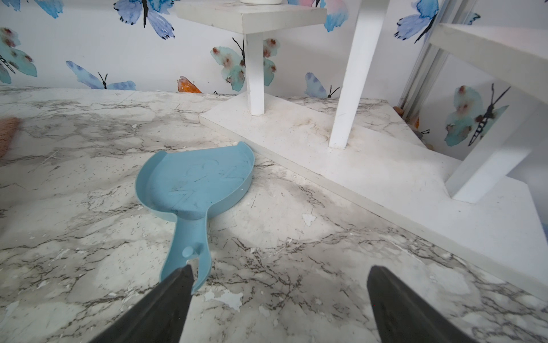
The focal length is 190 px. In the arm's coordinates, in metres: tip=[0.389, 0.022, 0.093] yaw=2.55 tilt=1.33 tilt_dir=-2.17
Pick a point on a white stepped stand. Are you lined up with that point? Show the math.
White stepped stand: at (385, 173)
Spot straight below the gripper: (272, 328)
Offset right in the picture ≈ 0.148 m
Offset up in the picture ≈ 0.157 m
Picture right, in the arm's axes = (cos(yaw), sin(yaw)) = (cos(2.55), sin(2.55)) = (-0.830, 0.558)
Picture up, in the arm's axes = (-sin(yaw), cos(yaw)) = (-0.558, -0.830)
Move = offset right * picture right + offset up * picture up = 0.148 * (-0.830, 0.558) + 0.157 * (-0.558, -0.830) = (-0.210, -0.048) m
New position = tip + move = (0.389, 0.022) + (-0.210, -0.048) = (0.179, -0.026) m
Length of the move = sqrt((-0.210)^2 + (-0.048)^2) = 0.215 m
Lined up (within 0.02 m)? 0.215 >= 0.02, so no
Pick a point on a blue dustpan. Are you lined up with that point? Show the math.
Blue dustpan: at (189, 185)
Spot straight below the gripper: (272, 328)
Offset right in the picture ≈ -0.110 m
Offset up in the picture ≈ 0.136 m
Picture right, in the arm's axes = (cos(yaw), sin(yaw)) = (cos(2.55), sin(2.55)) = (-0.830, 0.558)
Picture up, in the arm's axes = (-sin(yaw), cos(yaw)) = (-0.558, -0.830)
Move = offset right * picture right + offset up * picture up = -0.110 * (-0.830, 0.558) + 0.136 * (-0.558, -0.830) = (0.015, -0.174) m
New position = tip + move = (0.389, 0.022) + (0.015, -0.174) = (0.404, -0.152) m
Length of the move = sqrt(0.015^2 + (-0.174)^2) = 0.175 m
Lined up (within 0.02 m)? 0.175 >= 0.02, so no
